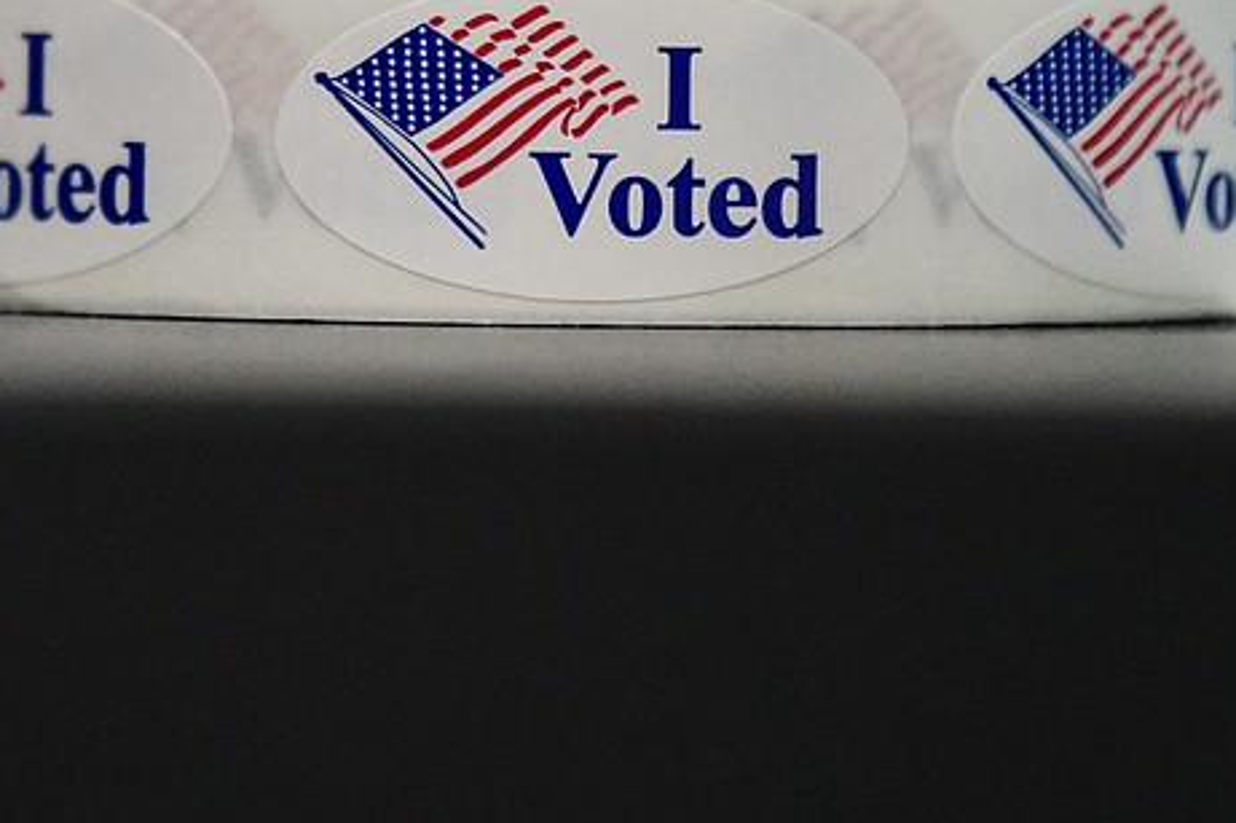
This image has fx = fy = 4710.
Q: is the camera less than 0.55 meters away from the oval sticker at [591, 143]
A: Yes
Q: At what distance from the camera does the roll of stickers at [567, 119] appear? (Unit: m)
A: 0.356 meters
